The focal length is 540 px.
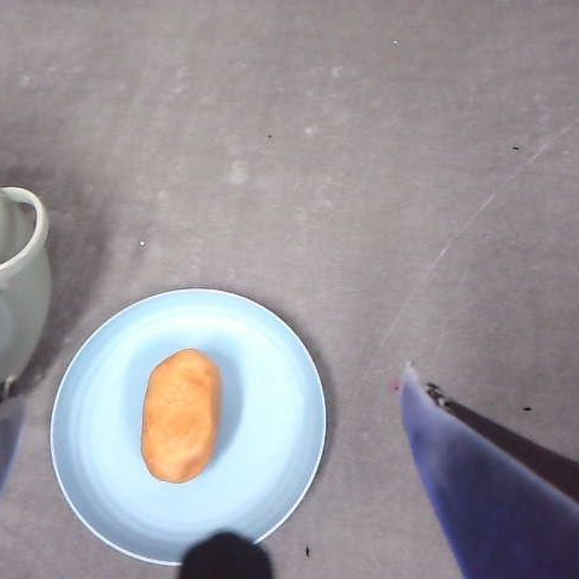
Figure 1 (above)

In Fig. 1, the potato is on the left.
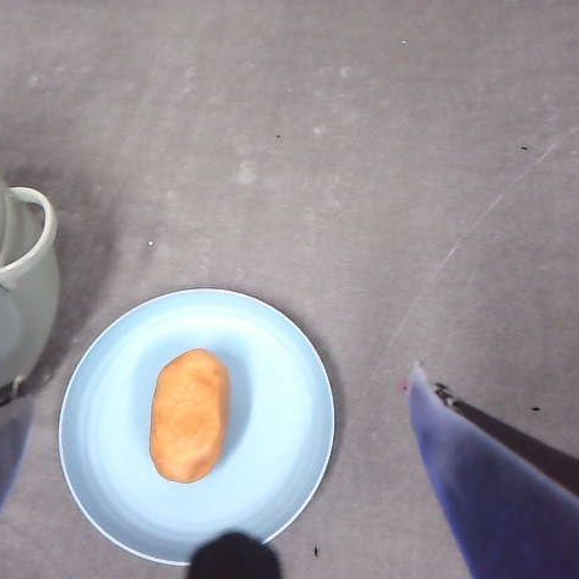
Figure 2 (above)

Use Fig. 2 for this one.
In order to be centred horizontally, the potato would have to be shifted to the right.
